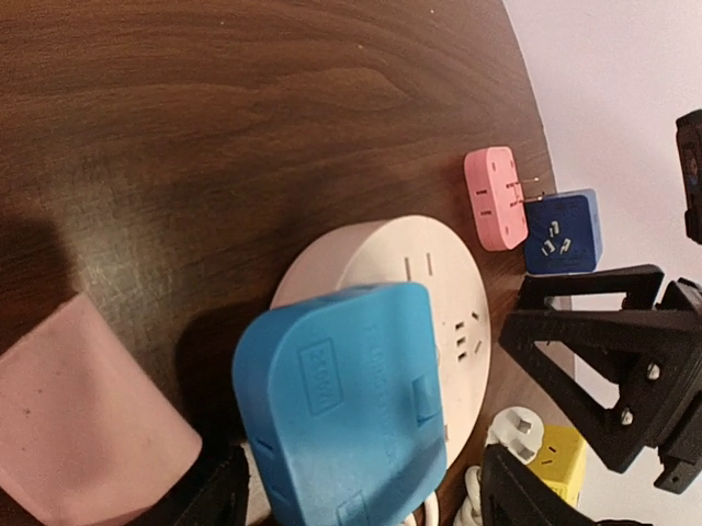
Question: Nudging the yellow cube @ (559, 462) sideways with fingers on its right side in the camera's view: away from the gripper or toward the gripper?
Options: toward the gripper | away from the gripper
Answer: toward the gripper

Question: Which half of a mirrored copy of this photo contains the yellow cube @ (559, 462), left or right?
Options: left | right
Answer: left

